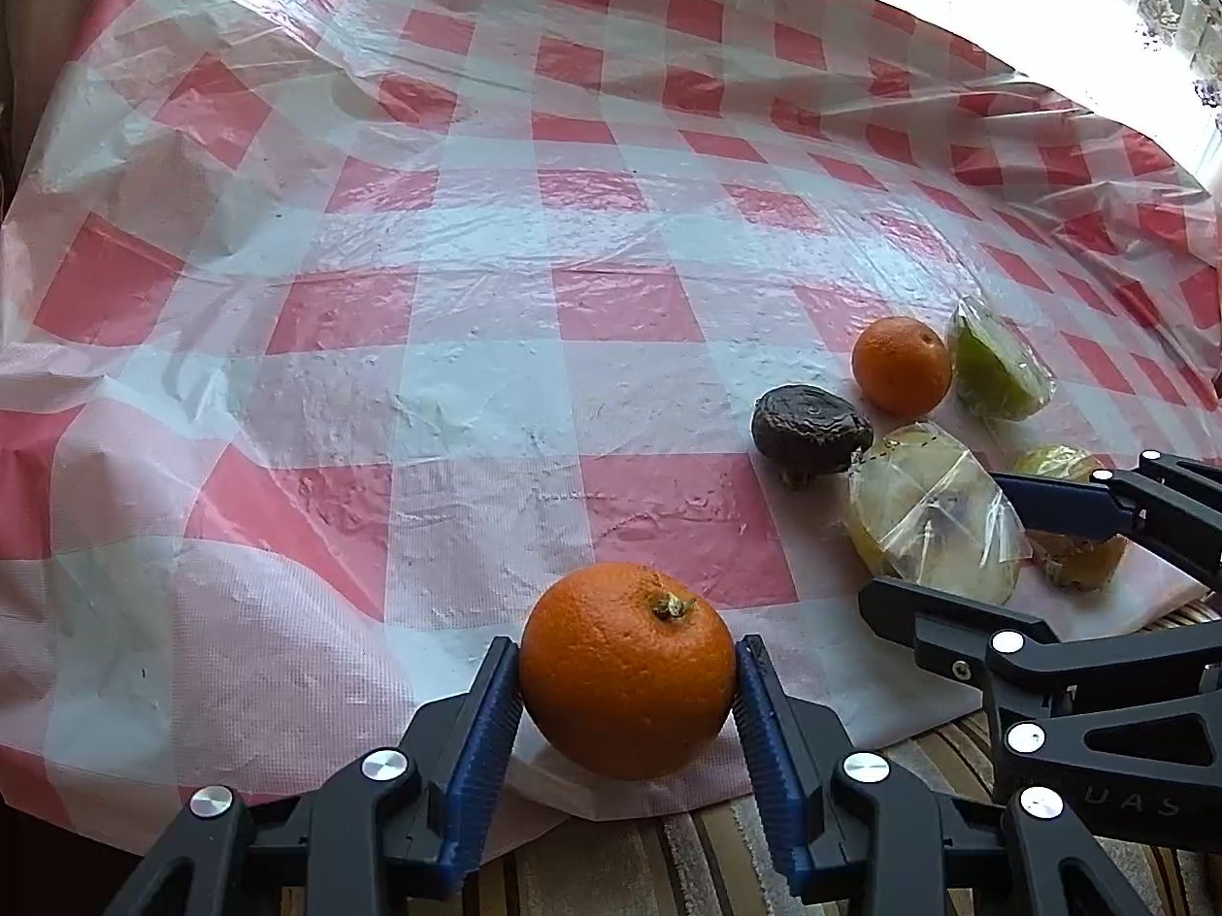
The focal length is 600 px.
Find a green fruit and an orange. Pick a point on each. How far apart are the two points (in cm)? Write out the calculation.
Green fruit: pixel (1001, 376), depth ≈ 20.7 cm
Orange: pixel (623, 657), depth ≈ 10.1 cm
Gap in the image plane ≈ 17.2 cm
Depth gap = 20.7 - 10.1 = 10.6 cm
Distance = sqrt(gap in the image plane^2 + depth gap^2) = sqrt(17.2^2 + 10.6^2) = 20.2 cm
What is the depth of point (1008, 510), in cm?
15.7
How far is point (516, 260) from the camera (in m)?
0.24
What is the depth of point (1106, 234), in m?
0.43
